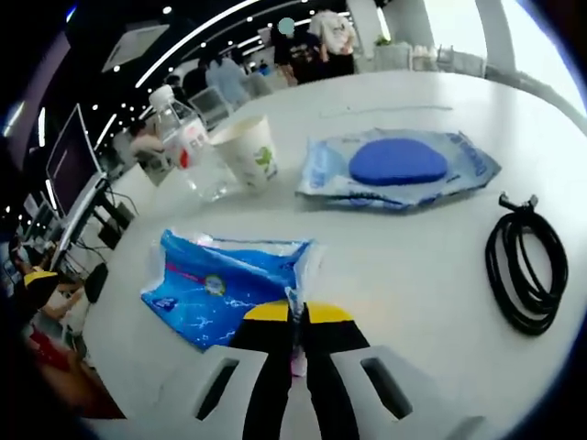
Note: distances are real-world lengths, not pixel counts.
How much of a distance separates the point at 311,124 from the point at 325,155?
0.171 metres

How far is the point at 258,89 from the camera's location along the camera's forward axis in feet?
7.139

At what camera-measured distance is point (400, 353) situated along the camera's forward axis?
81 millimetres

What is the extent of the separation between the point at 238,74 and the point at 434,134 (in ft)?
9.067

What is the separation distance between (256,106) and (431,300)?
32.65 inches

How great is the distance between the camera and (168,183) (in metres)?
0.414

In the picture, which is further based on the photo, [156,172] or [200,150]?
[156,172]

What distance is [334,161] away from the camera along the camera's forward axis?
20.5 cm

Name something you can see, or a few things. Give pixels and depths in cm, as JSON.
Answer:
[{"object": "blue packet", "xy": [225, 290], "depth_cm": 13.9}, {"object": "paper cup", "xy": [246, 151], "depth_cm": 18.8}, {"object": "bottle", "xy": [188, 147], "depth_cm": 19.9}, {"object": "desk", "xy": [440, 302], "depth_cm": 9.0}, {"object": "blue lid", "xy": [399, 167], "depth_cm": 16.9}]

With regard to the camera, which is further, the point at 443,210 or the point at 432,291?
the point at 443,210

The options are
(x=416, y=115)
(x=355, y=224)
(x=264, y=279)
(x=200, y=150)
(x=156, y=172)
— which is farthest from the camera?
(x=156, y=172)

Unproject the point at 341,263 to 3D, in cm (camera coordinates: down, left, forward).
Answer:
(3.4, -3.3, 13.7)

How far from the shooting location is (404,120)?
259 millimetres

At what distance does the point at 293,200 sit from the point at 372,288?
12.1 centimetres

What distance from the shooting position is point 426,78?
0.477 metres

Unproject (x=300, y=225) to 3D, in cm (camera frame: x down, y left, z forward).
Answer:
(0.8, -0.3, 17.5)

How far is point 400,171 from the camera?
6.52 inches

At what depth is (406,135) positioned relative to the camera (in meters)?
0.199
